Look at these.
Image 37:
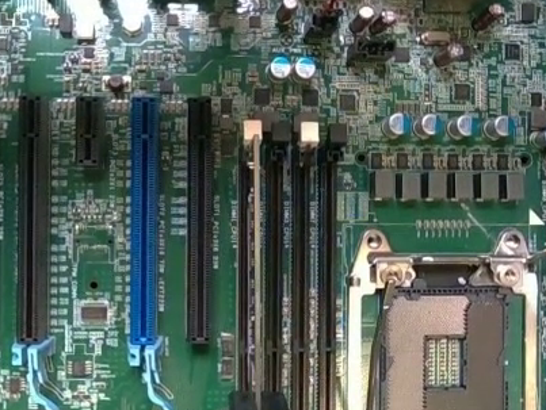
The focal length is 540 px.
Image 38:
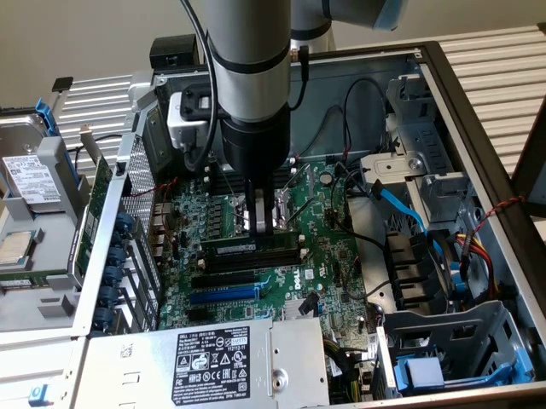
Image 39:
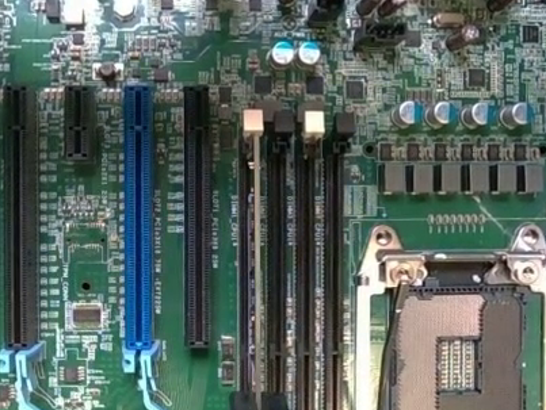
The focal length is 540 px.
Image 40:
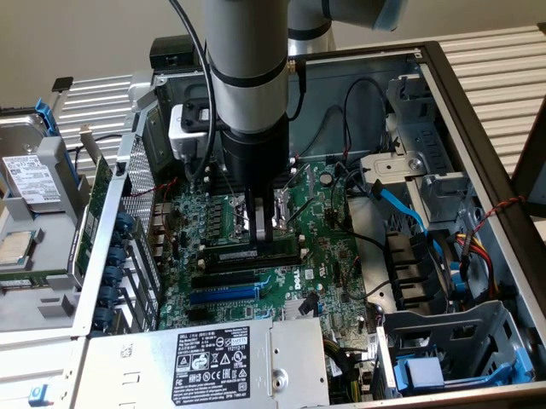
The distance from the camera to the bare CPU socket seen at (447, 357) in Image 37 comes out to 215 mm.
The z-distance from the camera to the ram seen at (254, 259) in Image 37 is 202 mm.
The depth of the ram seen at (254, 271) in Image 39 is 191 mm.
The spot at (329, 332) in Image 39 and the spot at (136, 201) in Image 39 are 84 mm apart.
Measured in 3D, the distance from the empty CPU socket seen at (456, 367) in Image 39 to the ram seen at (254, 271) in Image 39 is 84 mm.
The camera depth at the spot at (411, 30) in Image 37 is 217 mm.
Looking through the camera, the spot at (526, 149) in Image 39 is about 209 mm away.
